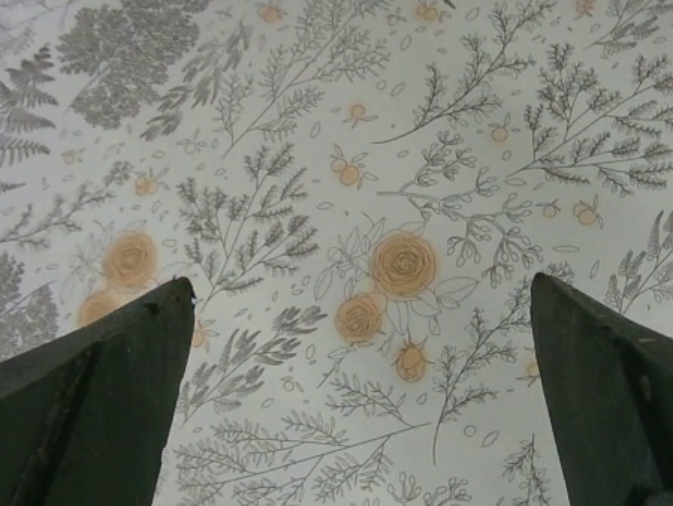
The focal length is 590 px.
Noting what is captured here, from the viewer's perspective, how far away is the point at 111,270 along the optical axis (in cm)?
39.6

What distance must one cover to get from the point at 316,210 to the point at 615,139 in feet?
0.590

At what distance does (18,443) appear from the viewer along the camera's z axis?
0.078 metres

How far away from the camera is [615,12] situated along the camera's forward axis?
1.087 feet

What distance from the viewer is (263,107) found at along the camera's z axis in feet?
1.263

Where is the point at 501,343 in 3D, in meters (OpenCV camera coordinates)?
(0.091, 0.050, 0.321)

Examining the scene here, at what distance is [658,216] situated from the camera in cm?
30.9

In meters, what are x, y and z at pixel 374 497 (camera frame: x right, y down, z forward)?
(0.021, 0.134, 0.327)

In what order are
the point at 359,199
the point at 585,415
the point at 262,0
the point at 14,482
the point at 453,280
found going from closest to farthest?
the point at 14,482, the point at 585,415, the point at 453,280, the point at 359,199, the point at 262,0

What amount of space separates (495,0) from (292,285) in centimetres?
21.8

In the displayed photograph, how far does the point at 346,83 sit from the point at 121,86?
0.545 ft

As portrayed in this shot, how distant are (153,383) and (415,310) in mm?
228

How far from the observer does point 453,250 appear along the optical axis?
33.6 cm

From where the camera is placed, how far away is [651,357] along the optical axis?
0.297 ft

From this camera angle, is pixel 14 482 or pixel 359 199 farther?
pixel 359 199

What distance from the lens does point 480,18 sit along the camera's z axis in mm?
354

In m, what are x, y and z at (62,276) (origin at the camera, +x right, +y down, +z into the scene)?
(-0.185, 0.015, 0.406)

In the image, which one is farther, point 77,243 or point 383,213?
point 77,243

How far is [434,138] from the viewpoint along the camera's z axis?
1.148ft

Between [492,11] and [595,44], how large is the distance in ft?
0.216

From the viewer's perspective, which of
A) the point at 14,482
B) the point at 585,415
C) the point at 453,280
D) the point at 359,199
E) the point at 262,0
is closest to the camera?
the point at 14,482

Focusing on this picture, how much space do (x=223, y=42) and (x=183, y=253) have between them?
0.486 ft

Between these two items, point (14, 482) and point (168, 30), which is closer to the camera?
point (14, 482)
